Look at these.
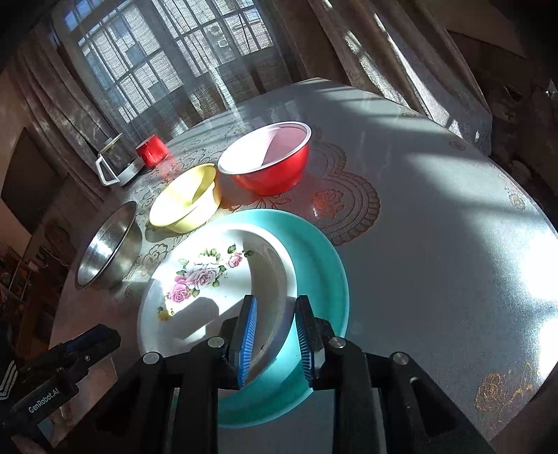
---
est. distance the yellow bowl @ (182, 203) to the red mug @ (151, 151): 15.1 inches
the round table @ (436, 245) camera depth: 5.6 inches
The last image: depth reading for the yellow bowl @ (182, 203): 12.1 inches
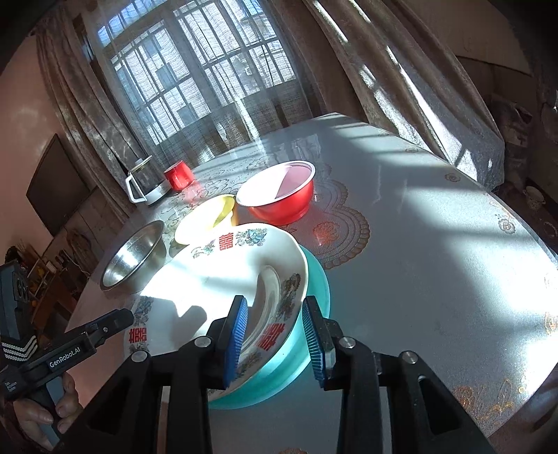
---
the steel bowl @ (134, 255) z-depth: 15.2 inches
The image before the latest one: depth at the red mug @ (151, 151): 20.7 inches
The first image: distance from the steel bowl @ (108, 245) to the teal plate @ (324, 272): 15.2 inches
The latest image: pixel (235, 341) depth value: 3.4 inches
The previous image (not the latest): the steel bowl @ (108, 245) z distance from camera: 12.5 inches
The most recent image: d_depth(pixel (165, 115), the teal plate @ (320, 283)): 32.6 inches
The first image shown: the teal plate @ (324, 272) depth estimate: 6.4 inches
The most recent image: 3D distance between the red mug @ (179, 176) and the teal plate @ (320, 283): 24.8 inches
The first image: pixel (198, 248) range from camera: 8.1 inches
